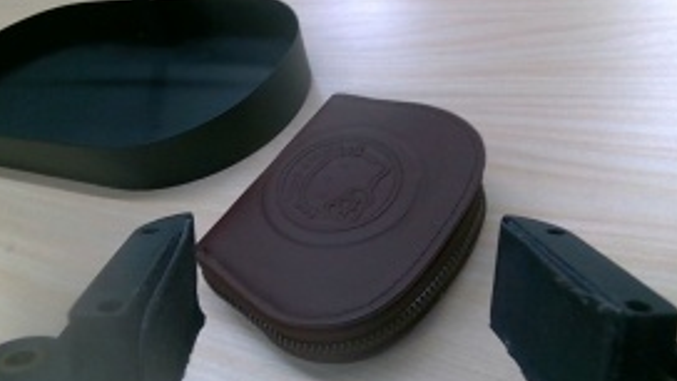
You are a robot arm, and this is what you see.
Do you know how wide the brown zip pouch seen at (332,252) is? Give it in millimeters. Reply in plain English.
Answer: The width of the brown zip pouch seen at (332,252) is 108 mm.
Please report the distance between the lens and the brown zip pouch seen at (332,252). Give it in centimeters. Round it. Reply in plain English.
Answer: From the lens, the brown zip pouch seen at (332,252) is about 18 cm away.
